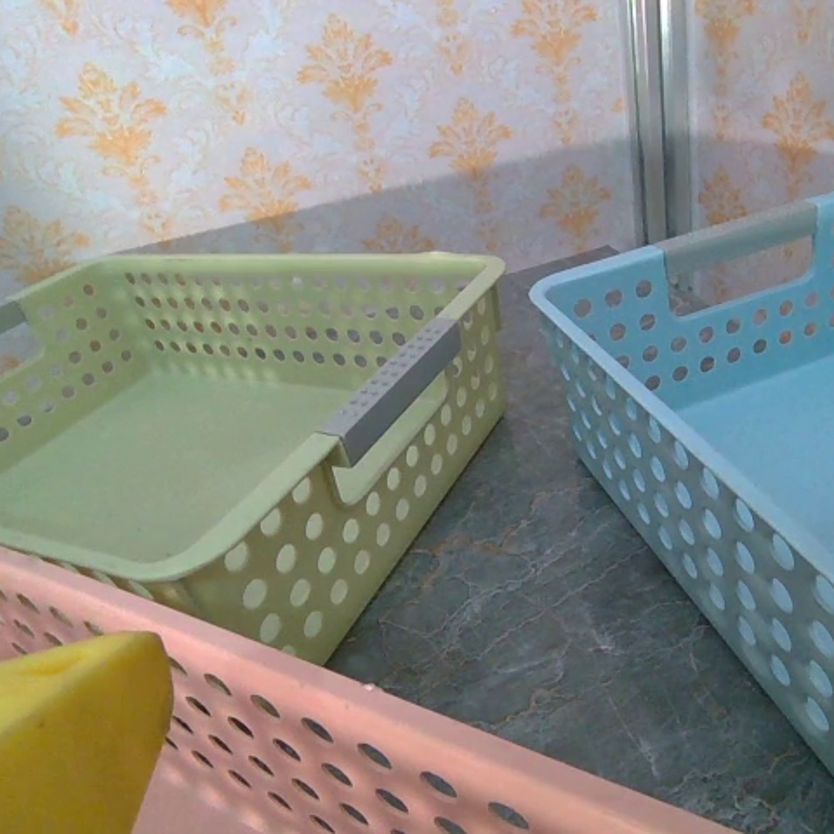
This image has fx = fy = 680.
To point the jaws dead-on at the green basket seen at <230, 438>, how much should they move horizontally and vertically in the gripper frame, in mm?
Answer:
left by 155 mm, down by 105 mm
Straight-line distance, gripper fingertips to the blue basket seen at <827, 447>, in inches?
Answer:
about 9.5 in
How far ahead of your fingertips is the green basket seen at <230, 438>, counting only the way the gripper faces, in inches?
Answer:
about 10.3 in
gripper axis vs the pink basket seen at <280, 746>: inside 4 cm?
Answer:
no
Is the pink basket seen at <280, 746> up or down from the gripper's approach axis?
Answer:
down
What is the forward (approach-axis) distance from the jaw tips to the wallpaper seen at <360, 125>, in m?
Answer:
about 0.413 m
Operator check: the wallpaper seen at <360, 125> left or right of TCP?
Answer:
left
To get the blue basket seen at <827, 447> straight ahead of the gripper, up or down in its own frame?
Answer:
down
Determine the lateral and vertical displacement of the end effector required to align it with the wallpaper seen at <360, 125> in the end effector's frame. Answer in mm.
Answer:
left by 98 mm, up by 47 mm
